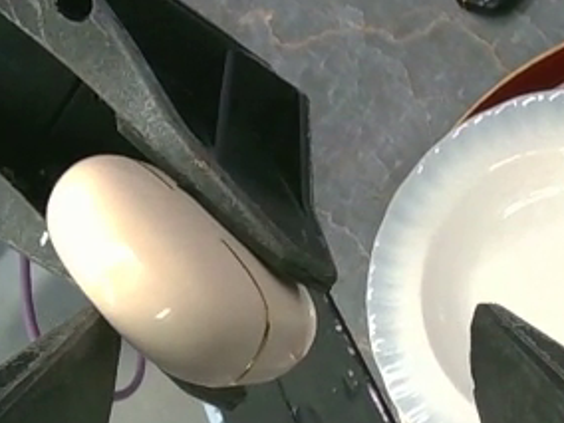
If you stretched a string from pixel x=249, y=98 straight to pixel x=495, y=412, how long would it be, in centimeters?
That's roughly 10.3 cm.
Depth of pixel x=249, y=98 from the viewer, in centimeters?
Looks like 19.7 cm.
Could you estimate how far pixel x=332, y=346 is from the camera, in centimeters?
Close to 51.1 cm.
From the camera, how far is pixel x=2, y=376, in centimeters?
About 10.7 cm from the camera.
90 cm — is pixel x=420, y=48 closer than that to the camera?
Yes.
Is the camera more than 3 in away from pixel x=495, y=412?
Yes.
